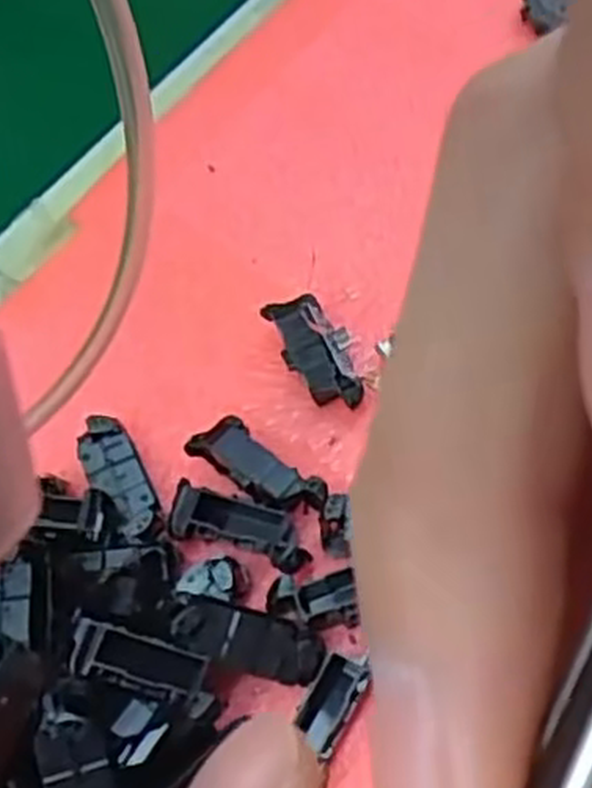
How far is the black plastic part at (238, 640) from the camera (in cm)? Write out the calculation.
Edges: (171, 619), (321, 662)
Actual size ~ 5.2 cm
Size in the image = sqrt((321 - 171)**2 + (662 - 619)**2) = 156 px
Focal length ~ 980 px
Distance from the camera = focal length * actual size / size in the image = 980 * 5.2 / 156 = 32.7 cm
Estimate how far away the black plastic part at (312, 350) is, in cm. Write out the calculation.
Edges: (297, 296), (355, 408)
Actual size ~ 5.0 cm
Size in the image = sqrt((355 - 297)**2 + (408 - 296)**2) = 126 px
Distance from the camera = focal length * actual size / size in the image = 980 * 5.0 / 126 = 38.9 cm
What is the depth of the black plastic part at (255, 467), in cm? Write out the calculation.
Edges: (206, 430), (321, 507)
Actual size ~ 5.2 cm
Size in the image = sqrt((321 - 206)**2 + (507 - 430)**2) = 138 px
Distance from the camera = focal length * actual size / size in the image = 980 * 5.2 / 138 = 36.9 cm
